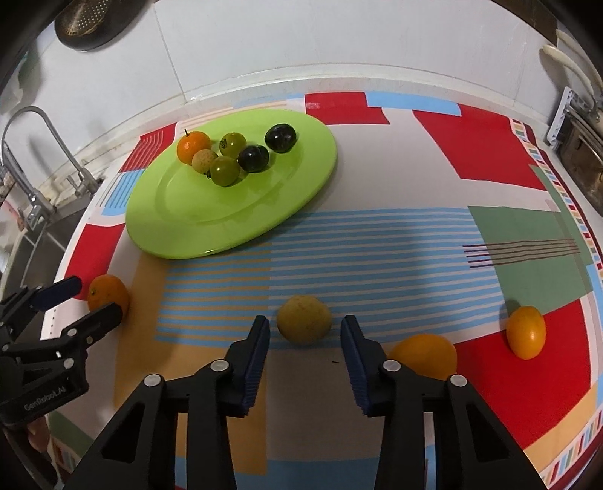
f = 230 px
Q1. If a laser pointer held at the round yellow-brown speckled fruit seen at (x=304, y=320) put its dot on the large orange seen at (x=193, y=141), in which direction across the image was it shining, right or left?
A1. left

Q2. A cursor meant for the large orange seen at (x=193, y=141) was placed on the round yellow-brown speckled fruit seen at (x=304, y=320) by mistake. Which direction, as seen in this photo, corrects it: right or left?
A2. left

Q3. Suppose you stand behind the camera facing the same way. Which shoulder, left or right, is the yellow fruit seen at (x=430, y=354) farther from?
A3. left

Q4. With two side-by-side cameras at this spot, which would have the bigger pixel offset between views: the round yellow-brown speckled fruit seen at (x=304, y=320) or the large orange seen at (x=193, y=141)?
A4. the round yellow-brown speckled fruit

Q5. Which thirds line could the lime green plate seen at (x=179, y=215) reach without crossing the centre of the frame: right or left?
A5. left

